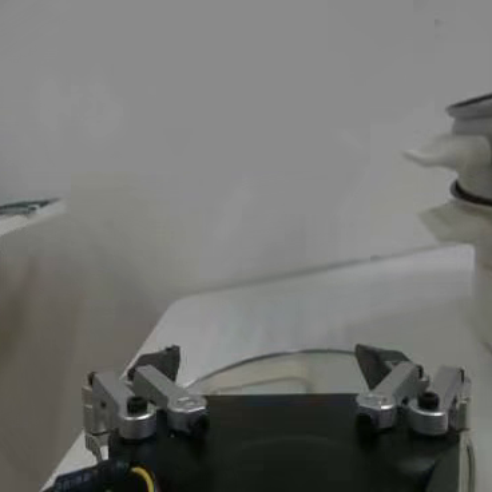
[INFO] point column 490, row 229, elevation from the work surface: 5.0 inches
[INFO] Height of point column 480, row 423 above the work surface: 0.0 inches
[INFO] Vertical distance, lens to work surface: 9.0 inches
